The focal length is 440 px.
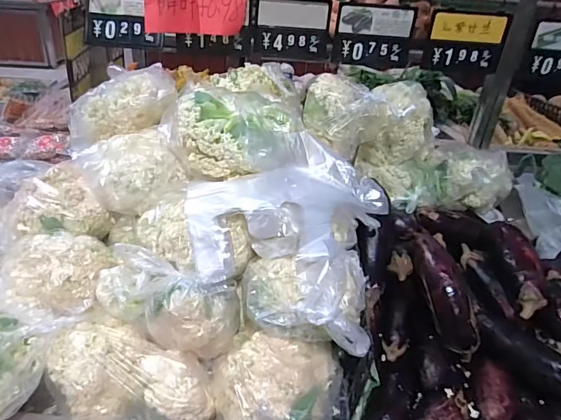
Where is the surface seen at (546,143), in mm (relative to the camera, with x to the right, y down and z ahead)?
(902, -227, 1525)

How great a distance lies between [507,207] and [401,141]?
0.348 meters

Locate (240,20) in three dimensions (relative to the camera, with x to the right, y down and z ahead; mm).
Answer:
(-105, -503, 1128)

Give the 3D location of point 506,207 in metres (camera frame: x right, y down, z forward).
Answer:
(0.580, -0.007, 1.157)

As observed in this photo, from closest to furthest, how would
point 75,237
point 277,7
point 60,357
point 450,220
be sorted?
point 60,357
point 75,237
point 450,220
point 277,7

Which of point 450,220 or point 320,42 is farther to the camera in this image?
point 320,42

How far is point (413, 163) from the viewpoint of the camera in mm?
1083

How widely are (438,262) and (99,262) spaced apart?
593 mm

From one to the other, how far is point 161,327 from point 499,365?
1.854ft

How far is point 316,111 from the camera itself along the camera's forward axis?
1077mm

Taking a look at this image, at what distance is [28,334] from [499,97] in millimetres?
1332

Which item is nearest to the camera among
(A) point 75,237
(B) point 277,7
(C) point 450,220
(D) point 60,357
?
(D) point 60,357

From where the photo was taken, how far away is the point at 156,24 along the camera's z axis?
113.7cm

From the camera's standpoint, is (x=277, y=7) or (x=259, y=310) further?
(x=277, y=7)

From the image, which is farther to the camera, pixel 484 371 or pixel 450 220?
pixel 450 220

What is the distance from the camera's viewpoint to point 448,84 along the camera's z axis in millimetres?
1571

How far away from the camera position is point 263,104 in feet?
2.800

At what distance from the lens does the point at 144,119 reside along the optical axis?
0.906 metres

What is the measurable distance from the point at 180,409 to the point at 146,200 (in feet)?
1.244

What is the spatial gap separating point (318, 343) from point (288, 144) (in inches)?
13.69

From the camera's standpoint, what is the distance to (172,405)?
2.095 feet

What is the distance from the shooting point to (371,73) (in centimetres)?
167.6

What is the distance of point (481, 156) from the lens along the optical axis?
1.115 m
